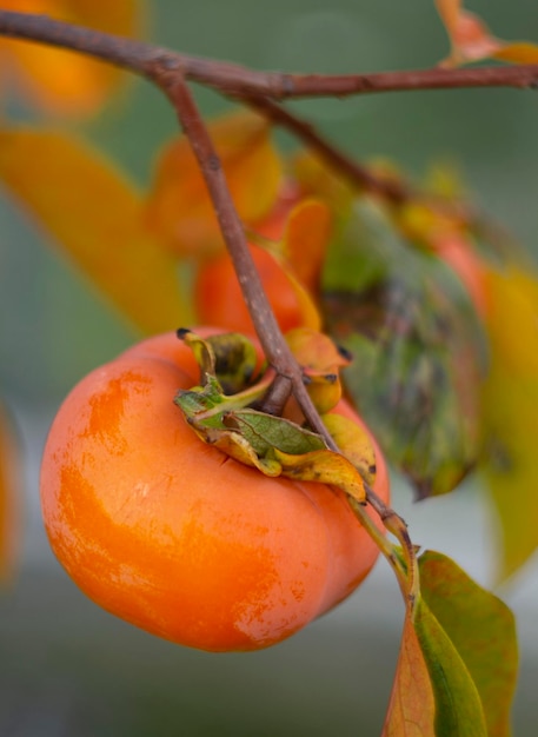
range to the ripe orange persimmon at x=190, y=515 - 11 inches.
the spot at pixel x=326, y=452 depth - 11 inches.
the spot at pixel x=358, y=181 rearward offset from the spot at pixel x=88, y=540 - 6 inches.
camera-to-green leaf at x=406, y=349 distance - 16 inches.
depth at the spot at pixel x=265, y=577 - 11 inches.
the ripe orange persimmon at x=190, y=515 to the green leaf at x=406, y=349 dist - 5 inches.
